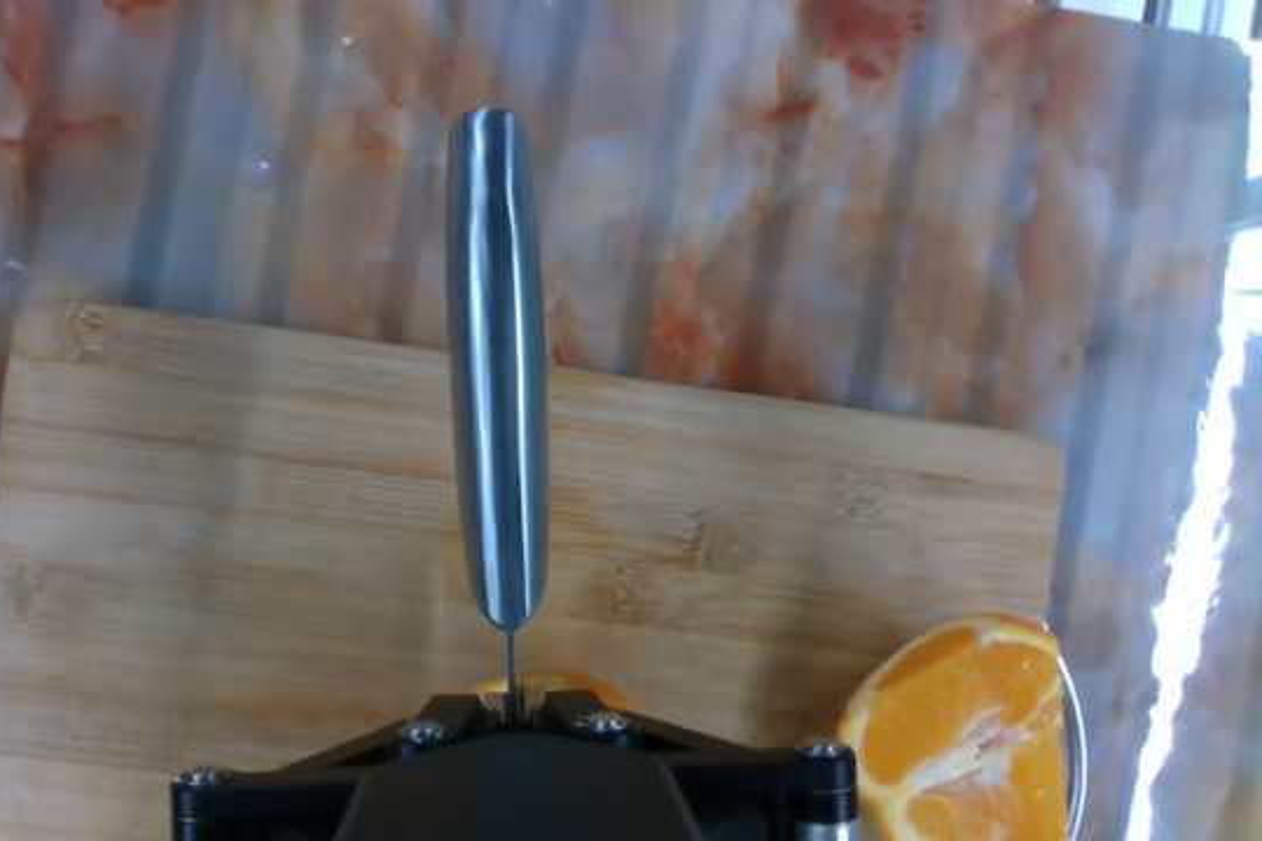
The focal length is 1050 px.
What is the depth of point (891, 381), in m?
0.363
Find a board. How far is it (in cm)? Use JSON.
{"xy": [225, 617], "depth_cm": 32.8}
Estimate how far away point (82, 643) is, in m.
0.325
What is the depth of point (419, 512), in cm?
33.3
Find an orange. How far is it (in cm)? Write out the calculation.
Location: (952, 723)
Edges: (840, 734), (1061, 725)
Span in the image = sqrt((1061 - 840)^2 + (734 - 725)^2) = 221 px
Physical span: about 6.1 cm
Distance from the camera = focal length * physical span / span in the image = 1050 * 6.1 / 221 = 29.0 cm
